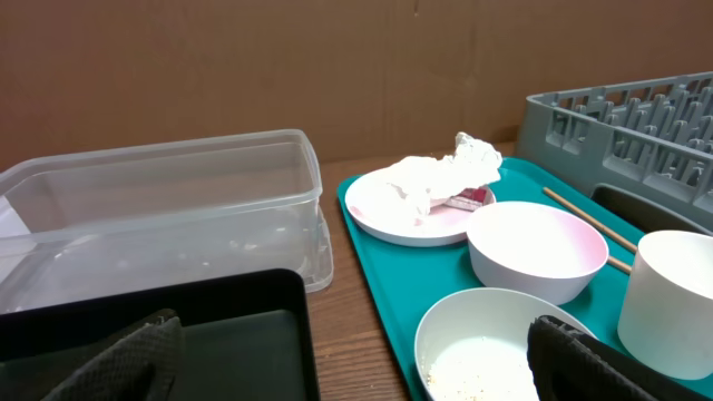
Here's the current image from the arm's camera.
Input: How far is the small white cup laterally from where the fingertips are? In centimeters, please. Count right as positive.
Output: 19.8
Input: Give the lateral move that would center the gripper on the white bowl located at 538,250. In centimeters, please. Positive means right.
Output: 18.5
Input: how far ahead along the gripper direction is the small white cup
In centimeters, please.
Output: 10.4
